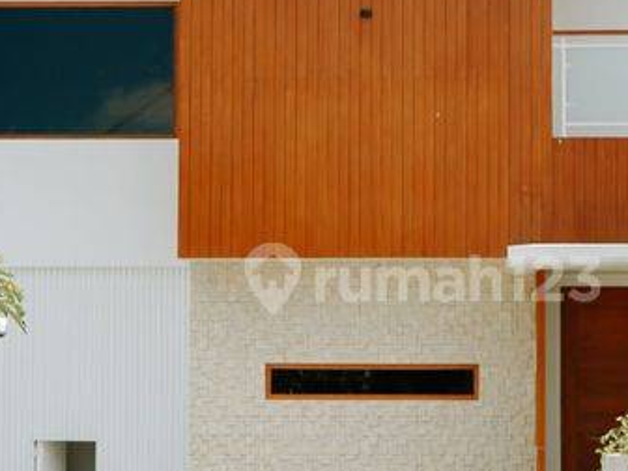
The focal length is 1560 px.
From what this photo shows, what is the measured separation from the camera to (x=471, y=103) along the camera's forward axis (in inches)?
546

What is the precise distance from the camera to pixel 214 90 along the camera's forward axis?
556 inches

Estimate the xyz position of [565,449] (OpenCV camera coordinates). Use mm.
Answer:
(2442, 2081, 15042)

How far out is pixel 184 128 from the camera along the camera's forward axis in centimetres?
1414

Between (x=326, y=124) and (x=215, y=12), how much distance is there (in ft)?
4.64

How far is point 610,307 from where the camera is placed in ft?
49.5

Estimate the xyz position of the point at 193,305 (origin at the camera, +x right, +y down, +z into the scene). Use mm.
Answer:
(-1121, 655, 14678)

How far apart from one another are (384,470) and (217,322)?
2063 mm

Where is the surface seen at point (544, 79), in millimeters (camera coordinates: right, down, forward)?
(2043, -1384, 13786)

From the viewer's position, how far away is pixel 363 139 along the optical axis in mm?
13961

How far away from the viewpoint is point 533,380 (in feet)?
46.7

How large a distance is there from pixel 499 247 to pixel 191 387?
3195mm

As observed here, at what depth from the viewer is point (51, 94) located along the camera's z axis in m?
15.2

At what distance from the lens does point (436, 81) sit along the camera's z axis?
13938 mm

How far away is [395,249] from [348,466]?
6.84ft

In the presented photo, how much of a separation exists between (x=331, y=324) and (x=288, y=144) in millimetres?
1723

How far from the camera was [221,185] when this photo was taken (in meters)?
14.0

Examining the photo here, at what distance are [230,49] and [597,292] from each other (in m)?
4.22
